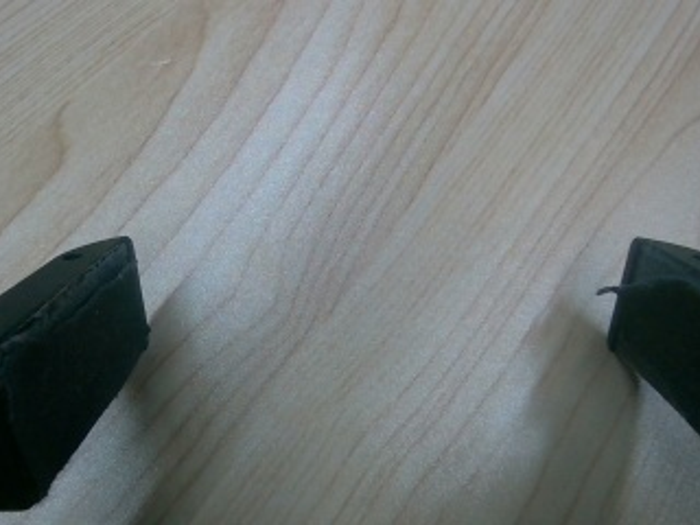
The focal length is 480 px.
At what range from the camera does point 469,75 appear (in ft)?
0.417

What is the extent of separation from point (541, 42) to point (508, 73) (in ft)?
0.052

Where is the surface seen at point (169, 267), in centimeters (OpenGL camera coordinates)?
(-3.9, -0.1, -10.3)

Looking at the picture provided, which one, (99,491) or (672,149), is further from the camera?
(672,149)

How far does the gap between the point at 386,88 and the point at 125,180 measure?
0.069 metres

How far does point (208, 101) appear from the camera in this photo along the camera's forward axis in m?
0.120

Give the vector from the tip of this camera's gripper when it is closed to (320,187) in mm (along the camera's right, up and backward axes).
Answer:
(-15, 20, -1)

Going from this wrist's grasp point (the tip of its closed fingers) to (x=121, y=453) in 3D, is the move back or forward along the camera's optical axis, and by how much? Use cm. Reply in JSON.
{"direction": "back", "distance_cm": 2.4}

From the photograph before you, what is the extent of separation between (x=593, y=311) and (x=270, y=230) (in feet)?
0.241

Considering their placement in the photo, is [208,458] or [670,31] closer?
[208,458]

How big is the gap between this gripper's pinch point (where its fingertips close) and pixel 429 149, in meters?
0.033

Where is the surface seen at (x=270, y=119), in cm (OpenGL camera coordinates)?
(-2.0, 3.6, -11.9)

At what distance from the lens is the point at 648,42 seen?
0.442ft

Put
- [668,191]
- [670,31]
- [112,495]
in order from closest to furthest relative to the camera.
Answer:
[112,495], [668,191], [670,31]

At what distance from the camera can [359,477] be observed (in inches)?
3.47

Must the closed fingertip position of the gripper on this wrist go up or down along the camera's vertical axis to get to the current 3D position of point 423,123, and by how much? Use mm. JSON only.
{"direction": "up", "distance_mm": 37}

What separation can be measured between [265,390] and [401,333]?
30 mm

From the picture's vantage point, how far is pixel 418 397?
95mm

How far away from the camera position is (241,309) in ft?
0.328

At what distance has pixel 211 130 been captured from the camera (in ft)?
0.385

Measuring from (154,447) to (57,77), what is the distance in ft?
0.319

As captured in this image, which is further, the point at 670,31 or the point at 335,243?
the point at 670,31

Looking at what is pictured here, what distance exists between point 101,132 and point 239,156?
3.5cm

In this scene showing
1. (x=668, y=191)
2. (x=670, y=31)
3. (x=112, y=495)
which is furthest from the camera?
(x=670, y=31)

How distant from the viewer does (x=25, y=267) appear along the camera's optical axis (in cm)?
10.2

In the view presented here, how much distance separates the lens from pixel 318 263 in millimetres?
105

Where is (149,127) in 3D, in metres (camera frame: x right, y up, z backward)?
(-0.050, 0.033, -0.116)
